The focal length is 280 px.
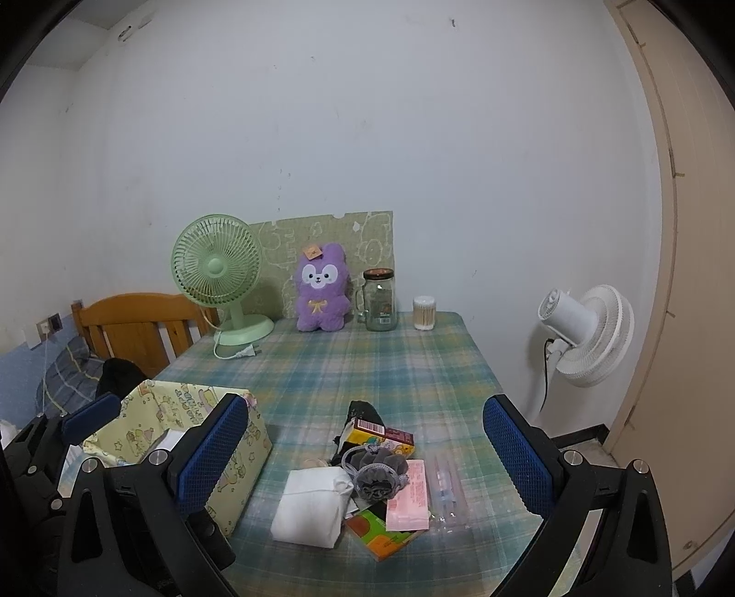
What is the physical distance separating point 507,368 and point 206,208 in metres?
1.075

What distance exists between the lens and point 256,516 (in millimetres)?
240

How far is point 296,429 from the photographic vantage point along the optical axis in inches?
15.07

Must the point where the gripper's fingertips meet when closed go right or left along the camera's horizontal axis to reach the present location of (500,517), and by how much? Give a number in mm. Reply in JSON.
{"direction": "right", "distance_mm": 142}

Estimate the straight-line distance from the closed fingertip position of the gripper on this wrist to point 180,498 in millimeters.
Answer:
93

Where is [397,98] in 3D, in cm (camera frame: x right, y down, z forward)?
(8.3, -57.2, 57.8)

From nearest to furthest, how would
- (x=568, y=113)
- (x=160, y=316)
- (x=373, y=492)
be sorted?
(x=373, y=492) → (x=568, y=113) → (x=160, y=316)

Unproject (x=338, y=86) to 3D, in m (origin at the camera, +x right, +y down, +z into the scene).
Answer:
(-0.072, -0.612, 0.570)

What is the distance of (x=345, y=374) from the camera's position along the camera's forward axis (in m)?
0.518

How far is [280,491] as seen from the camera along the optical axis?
27.8 cm

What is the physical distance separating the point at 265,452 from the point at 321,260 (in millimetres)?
496

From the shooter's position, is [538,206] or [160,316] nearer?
[538,206]

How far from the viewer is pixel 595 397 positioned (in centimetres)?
89.9

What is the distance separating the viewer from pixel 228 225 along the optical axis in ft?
1.783

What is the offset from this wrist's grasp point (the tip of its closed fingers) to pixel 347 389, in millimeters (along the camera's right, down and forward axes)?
(-32, 89, 345)

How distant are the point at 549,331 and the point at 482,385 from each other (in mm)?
530

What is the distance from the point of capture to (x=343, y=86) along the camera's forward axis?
1.870 feet

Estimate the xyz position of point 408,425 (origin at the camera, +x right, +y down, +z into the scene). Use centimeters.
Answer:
(6.1, 15.6, 37.8)

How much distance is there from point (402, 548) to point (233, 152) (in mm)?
913

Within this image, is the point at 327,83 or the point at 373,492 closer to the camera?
the point at 373,492

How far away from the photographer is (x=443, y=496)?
261 millimetres

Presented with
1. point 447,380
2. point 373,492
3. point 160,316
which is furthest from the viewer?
point 160,316

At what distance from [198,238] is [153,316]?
1.689 ft

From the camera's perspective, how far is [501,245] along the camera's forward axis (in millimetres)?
708

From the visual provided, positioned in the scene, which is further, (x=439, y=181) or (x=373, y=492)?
(x=439, y=181)

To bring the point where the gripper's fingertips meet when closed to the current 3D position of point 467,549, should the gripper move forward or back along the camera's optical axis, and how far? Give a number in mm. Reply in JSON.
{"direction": "forward", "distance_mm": 63}

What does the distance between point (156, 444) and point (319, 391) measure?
11.56 inches
